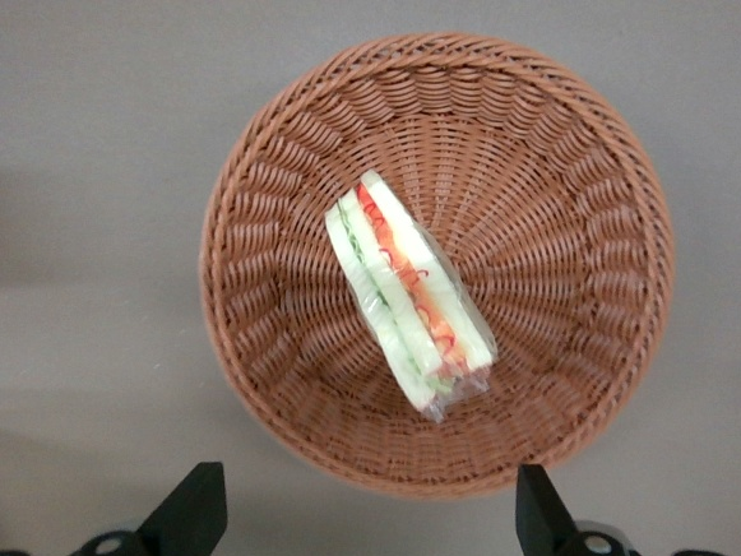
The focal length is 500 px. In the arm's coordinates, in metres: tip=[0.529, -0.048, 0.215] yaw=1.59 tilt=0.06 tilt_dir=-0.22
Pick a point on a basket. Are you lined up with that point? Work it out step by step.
Basket: pixel (500, 149)
Going straight down, the gripper lands at: (389, 375)
Offset right in the image ≈ 0.071 m
Offset up in the image ≈ 0.120 m
Image right, in the arm's axes = (cos(yaw), sin(yaw)) = (cos(1.59), sin(1.59)) = (-0.019, 1.000)
Image up, in the arm's axes = (-sin(yaw), cos(yaw)) = (-1.000, -0.019)
Move = offset right · image right + offset up · image up = 0.071 · (-0.019, 1.000) + 0.120 · (-1.000, -0.019) = (-0.121, 0.069) m
Target = tip + move = (0.529, -0.048) + (-0.121, 0.069) = (0.408, 0.021) m
Length of the move = √((-0.121)² + 0.069²) = 0.139 m
Lined up (within 0.02 m)? 0.139 ≥ 0.02, so no
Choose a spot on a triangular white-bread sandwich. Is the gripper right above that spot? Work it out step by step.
Triangular white-bread sandwich: pixel (452, 300)
Going straight down, the gripper lands at: (389, 375)
Offset right in the image ≈ 0.033 m
Offset up in the image ≈ 0.036 m
Image right, in the arm's axes = (cos(yaw), sin(yaw)) = (cos(1.59), sin(1.59)) = (-0.019, 1.000)
Image up, in the arm's axes = (-sin(yaw), cos(yaw)) = (-1.000, -0.019)
Move = offset right · image right + offset up · image up = 0.033 · (-0.019, 1.000) + 0.036 · (-1.000, -0.019) = (-0.037, 0.032) m
Target = tip + move = (0.529, -0.048) + (-0.037, 0.032) = (0.492, -0.016) m
Length of the move = √((-0.037)² + 0.032²) = 0.049 m
Lined up (within 0.02 m)? 0.049 ≥ 0.02, so no
